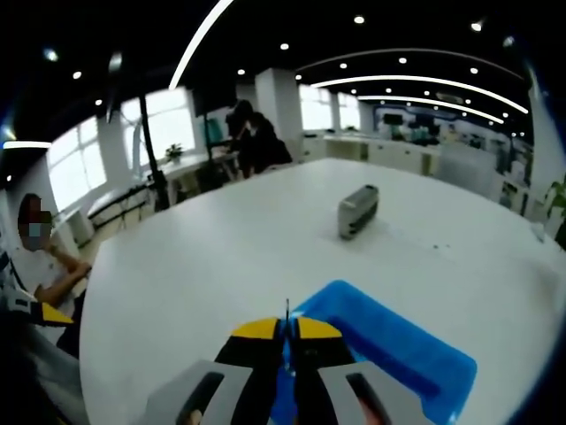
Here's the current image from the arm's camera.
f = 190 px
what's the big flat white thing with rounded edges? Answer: it's a table top.
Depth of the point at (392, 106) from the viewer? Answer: 4.09 metres
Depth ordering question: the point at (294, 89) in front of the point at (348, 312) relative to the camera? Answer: nope
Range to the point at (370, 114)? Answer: 5.04 metres
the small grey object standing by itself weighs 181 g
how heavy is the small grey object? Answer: 181 g
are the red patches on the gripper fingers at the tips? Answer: they're at the tips, but yellow, not red
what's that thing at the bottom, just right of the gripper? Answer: it looks like a shallow blue plastic tray.
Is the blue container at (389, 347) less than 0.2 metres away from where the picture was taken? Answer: yep
